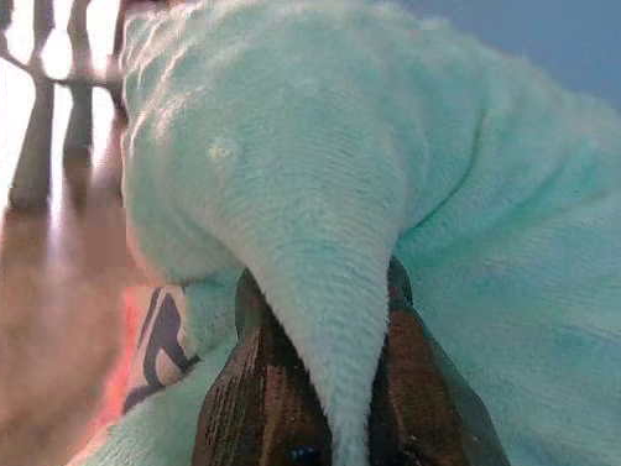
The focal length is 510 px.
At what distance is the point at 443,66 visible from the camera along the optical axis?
0.126m

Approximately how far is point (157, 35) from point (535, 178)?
0.109 metres

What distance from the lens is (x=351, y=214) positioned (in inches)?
2.86

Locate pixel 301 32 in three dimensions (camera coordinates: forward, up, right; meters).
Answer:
(0.108, 0.043, -0.002)

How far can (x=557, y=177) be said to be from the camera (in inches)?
5.07

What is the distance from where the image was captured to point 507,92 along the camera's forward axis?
0.448 ft

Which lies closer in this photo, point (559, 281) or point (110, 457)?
point (110, 457)

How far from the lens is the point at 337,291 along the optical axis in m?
0.065

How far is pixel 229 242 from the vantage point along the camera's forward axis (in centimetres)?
7.8

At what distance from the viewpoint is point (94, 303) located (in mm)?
828

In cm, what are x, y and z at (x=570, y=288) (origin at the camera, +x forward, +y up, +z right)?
(10.9, -1.2, 5.5)

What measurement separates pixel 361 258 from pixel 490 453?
0.028 metres

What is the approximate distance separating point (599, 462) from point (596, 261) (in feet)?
0.152

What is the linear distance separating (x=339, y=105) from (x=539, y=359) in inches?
2.44

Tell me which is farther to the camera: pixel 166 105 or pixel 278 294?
pixel 166 105

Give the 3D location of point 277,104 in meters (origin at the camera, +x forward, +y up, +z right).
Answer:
(0.087, 0.022, -0.006)

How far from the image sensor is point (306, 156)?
7.8cm

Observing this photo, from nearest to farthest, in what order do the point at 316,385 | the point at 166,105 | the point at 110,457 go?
the point at 316,385
the point at 110,457
the point at 166,105

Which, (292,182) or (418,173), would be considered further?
(418,173)

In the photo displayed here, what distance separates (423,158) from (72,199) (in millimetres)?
1134

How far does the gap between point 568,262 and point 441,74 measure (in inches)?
2.07

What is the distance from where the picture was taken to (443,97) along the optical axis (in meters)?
0.119

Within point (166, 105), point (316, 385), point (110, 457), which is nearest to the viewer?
point (316, 385)
